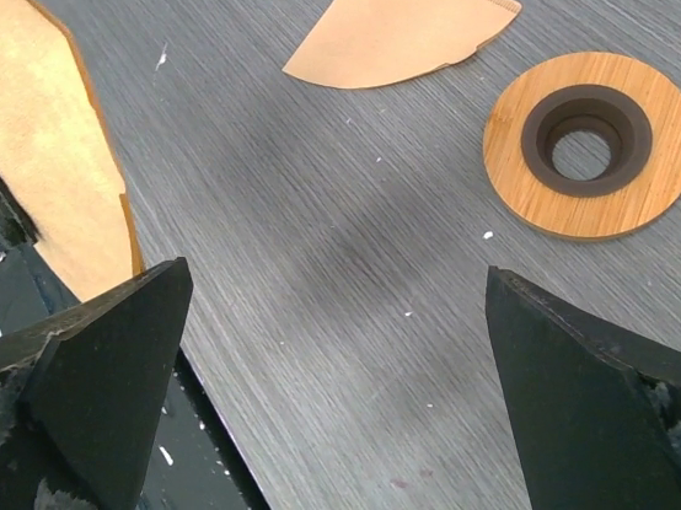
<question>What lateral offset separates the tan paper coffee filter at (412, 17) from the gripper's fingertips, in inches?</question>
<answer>right: 1.8 in</answer>
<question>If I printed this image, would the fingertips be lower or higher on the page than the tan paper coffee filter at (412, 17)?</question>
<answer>lower</answer>
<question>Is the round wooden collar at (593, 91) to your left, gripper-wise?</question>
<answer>no</answer>
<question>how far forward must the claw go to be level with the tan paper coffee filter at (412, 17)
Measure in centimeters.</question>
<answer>23.5 cm</answer>
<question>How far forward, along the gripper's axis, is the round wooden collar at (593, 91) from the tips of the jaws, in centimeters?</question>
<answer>14.0 cm</answer>
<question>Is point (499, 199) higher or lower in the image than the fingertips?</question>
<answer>higher</answer>
